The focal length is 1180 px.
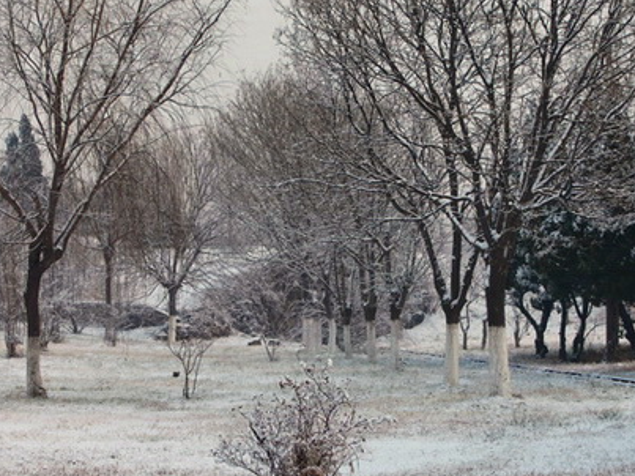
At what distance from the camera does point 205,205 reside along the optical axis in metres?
63.6

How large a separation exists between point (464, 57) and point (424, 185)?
3.47 metres

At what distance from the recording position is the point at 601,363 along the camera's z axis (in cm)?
4400

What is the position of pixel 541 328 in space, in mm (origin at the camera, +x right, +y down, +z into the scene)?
(9443, 3822, 49564)

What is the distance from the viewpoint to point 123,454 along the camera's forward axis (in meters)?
18.3

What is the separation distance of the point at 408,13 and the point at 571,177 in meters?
5.46

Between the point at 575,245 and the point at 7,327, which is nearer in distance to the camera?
the point at 575,245

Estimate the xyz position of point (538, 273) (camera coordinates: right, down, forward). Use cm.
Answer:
(830, 133, 4414)

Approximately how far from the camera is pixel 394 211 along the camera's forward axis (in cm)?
4081

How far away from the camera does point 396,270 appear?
46078mm

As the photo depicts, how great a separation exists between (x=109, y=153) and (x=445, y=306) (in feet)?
32.8

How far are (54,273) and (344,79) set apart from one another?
3269 cm

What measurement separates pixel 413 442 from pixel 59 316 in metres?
43.8

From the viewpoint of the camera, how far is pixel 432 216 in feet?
105

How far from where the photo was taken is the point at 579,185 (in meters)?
27.6

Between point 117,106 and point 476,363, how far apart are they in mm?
22900

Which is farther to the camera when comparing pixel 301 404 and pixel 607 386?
pixel 607 386

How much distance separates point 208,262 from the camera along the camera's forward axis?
6384 centimetres

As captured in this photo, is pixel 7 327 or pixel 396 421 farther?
pixel 7 327

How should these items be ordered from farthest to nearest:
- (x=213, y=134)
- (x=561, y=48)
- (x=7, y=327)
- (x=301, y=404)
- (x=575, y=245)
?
(x=213, y=134), (x=7, y=327), (x=575, y=245), (x=561, y=48), (x=301, y=404)

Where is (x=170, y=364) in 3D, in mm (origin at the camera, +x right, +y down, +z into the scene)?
(-5819, 5037, 46845)

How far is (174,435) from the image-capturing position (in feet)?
69.2

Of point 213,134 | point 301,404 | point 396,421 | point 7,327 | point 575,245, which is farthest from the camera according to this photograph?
point 213,134
